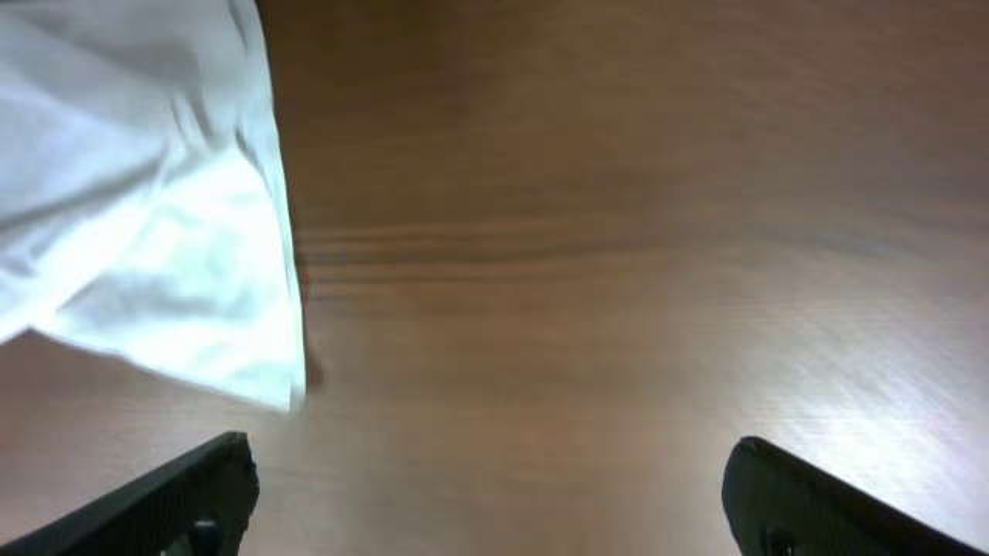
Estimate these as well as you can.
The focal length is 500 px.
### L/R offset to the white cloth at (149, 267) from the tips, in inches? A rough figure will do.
Left by 8 inches

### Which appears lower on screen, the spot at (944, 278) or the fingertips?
The fingertips

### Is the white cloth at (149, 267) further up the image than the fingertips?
Yes

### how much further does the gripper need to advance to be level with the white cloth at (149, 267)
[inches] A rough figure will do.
7 inches

